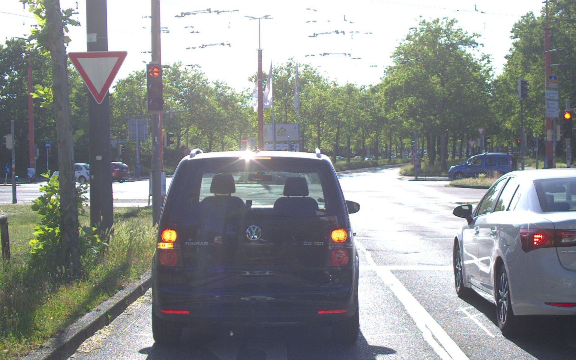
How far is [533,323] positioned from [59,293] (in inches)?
185

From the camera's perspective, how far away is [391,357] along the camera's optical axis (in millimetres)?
8100

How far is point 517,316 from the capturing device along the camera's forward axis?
882cm

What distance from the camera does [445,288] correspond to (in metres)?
12.8

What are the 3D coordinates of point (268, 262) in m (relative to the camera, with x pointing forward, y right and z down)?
(8.06, -0.14, 0.67)

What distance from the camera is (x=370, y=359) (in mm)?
8103

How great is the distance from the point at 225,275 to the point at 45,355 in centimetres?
149

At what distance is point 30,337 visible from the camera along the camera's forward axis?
8108mm

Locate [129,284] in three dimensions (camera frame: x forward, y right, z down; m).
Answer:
(11.40, -1.74, 1.19)

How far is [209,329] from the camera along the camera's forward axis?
8.53 m

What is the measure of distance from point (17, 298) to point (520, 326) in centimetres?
457

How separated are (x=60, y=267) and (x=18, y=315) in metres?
2.93

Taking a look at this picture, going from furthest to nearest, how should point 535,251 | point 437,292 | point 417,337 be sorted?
point 437,292, point 417,337, point 535,251

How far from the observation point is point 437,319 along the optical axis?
1005cm

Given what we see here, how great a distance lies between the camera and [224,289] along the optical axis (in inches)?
314

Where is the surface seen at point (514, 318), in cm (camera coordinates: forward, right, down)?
(898, 199, 124)

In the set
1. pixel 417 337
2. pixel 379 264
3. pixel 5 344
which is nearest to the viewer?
pixel 5 344

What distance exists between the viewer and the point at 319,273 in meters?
8.02

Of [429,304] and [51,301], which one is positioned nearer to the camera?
[51,301]

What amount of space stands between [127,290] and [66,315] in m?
1.96

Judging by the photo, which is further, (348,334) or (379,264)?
(379,264)

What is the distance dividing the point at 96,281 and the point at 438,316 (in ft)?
13.5

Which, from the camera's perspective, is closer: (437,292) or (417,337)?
(417,337)
